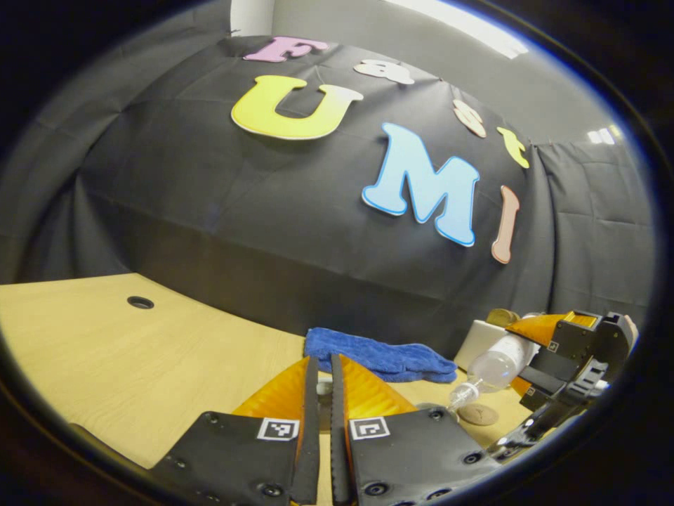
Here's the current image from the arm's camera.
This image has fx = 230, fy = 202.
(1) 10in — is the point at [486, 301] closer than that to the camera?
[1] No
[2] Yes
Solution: [1]
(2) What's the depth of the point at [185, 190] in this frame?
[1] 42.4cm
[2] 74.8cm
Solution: [1]
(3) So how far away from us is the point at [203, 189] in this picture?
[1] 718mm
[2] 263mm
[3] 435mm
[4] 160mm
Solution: [3]
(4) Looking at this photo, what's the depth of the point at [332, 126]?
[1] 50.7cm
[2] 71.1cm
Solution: [1]
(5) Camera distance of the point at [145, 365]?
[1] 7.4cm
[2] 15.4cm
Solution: [2]
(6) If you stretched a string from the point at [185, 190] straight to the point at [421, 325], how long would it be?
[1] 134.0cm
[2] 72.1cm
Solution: [2]
